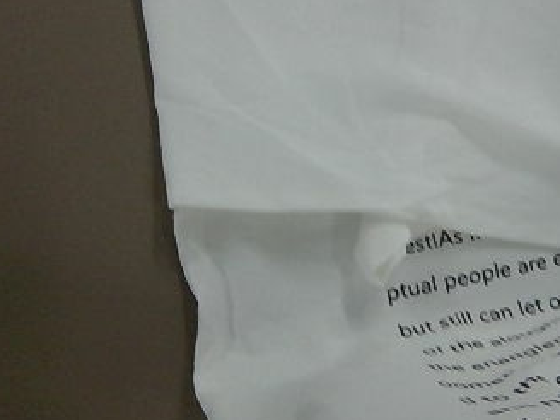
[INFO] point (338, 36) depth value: 39.5 cm
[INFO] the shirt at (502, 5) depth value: 40.6 cm
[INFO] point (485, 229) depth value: 39.0 cm
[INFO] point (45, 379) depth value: 39.7 cm
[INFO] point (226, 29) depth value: 39.3 cm
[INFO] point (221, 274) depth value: 38.6 cm
